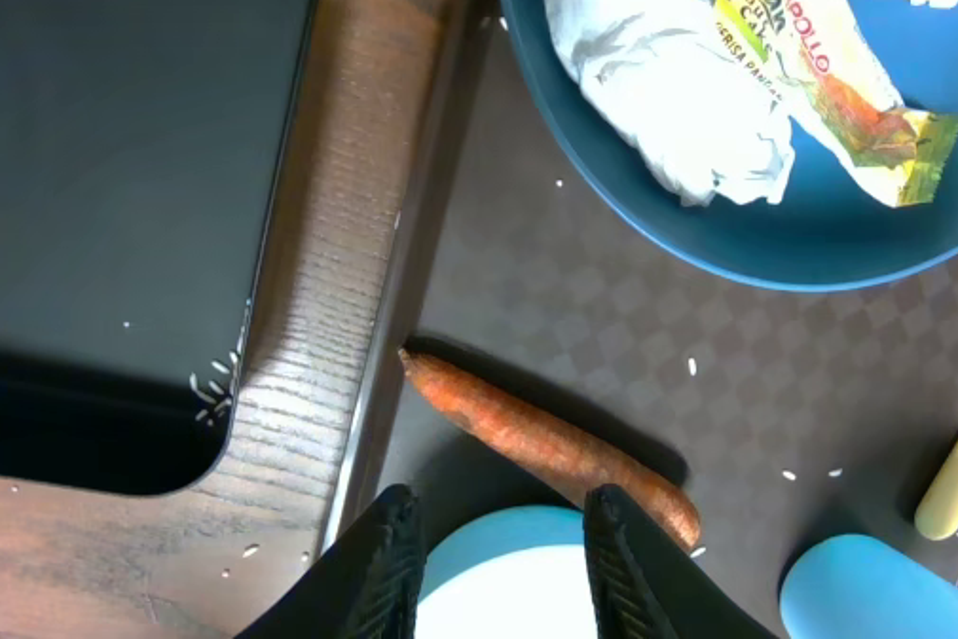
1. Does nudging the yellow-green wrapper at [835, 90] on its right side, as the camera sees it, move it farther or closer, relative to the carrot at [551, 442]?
closer
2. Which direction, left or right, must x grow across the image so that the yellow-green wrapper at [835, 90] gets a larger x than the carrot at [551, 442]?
right
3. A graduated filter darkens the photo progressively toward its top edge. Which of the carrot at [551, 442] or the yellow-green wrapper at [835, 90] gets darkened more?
the yellow-green wrapper
